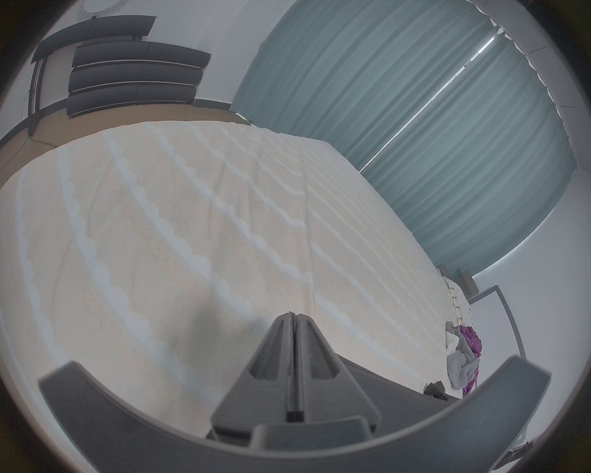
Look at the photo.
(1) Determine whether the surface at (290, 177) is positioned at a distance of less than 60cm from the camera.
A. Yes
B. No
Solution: A.
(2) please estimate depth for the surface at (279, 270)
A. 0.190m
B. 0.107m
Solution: A.
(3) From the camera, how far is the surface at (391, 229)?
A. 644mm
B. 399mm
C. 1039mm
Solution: A.
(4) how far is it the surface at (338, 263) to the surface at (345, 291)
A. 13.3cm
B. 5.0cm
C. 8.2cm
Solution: B.
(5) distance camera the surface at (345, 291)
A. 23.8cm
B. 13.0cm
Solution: A.
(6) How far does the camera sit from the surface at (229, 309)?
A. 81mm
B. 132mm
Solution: B.
